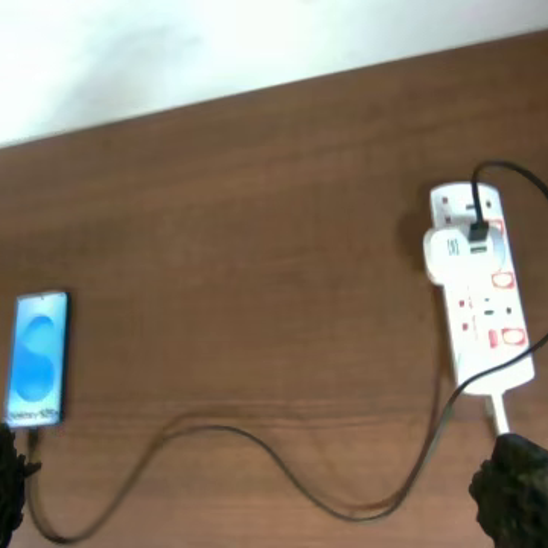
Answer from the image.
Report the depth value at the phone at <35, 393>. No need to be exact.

22 in.

